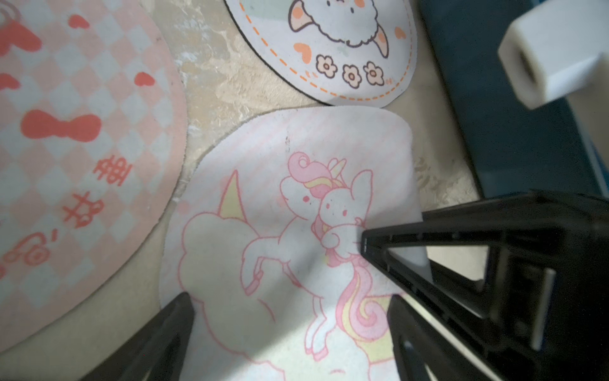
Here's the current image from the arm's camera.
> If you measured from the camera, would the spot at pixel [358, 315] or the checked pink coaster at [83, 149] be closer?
the checked pink coaster at [83, 149]
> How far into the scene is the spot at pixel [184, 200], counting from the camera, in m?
0.099 m
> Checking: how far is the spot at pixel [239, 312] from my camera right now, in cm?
10.1 cm
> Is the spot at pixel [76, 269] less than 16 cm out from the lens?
yes
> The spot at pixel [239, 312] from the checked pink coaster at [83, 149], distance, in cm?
9.3 cm
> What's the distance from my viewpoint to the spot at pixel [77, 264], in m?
0.080 m
